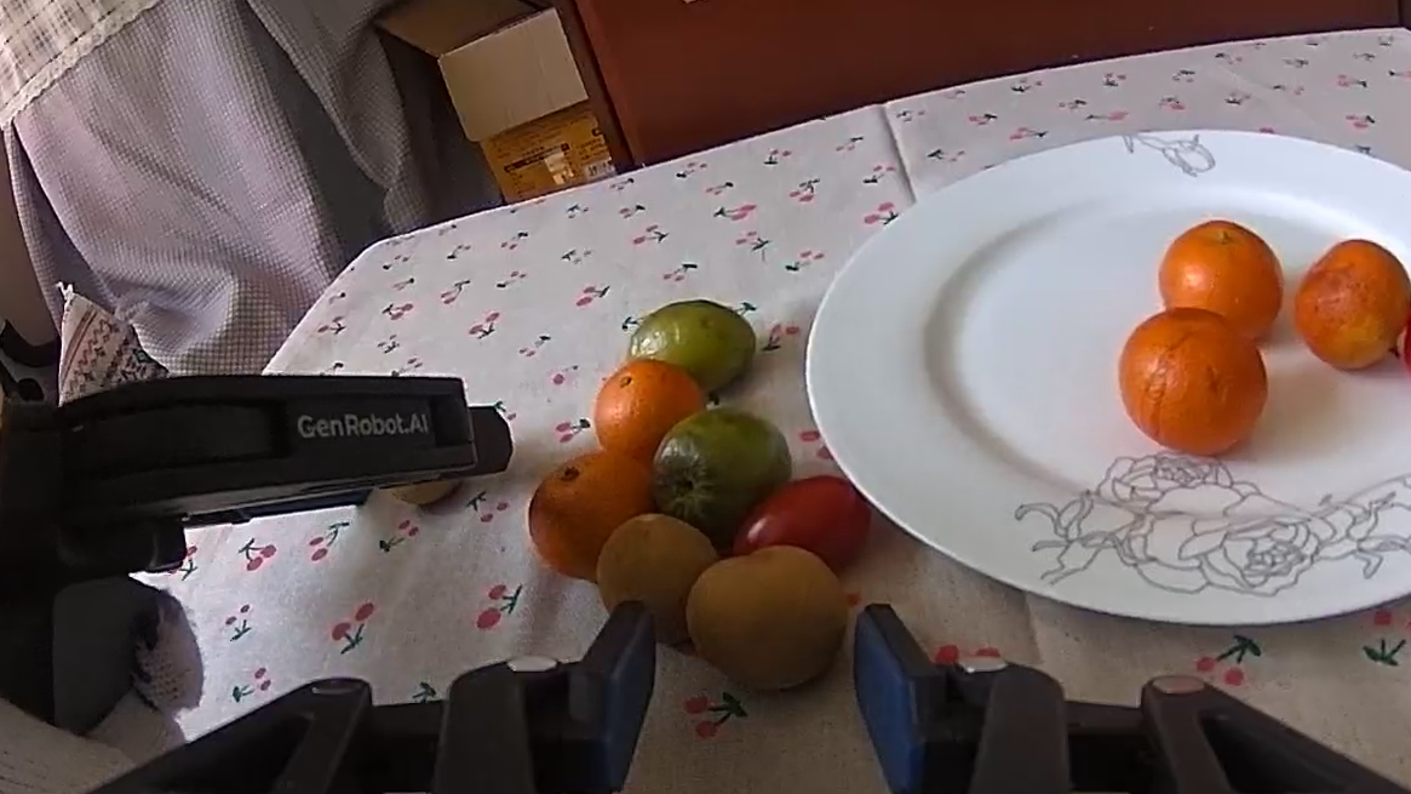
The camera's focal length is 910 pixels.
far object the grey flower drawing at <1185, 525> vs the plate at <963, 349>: The plate
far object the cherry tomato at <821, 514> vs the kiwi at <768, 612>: The cherry tomato
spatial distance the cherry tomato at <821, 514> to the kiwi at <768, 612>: 3.1 centimetres
